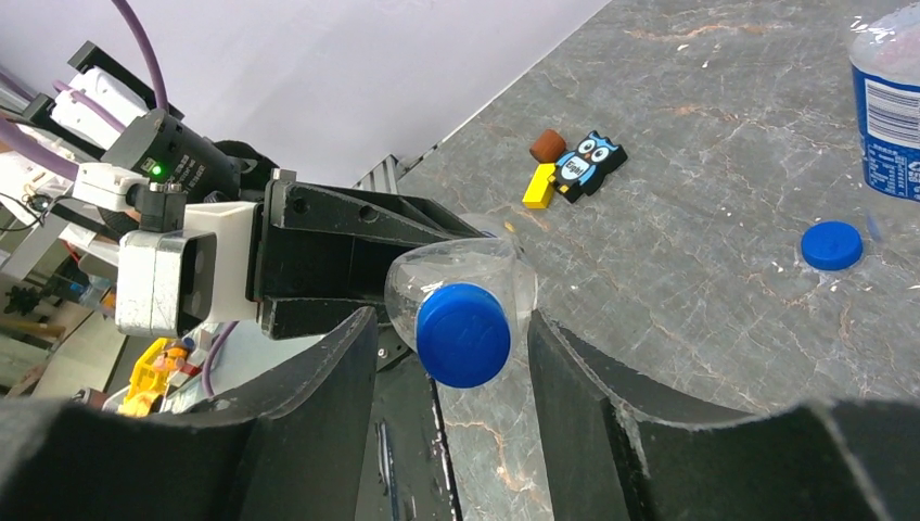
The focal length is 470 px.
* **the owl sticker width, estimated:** 2.7 inches
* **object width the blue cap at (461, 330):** 1.1 inches
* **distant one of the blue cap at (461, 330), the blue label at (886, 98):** the blue label
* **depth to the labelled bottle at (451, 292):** 5.8 inches
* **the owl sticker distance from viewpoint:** 17.7 inches
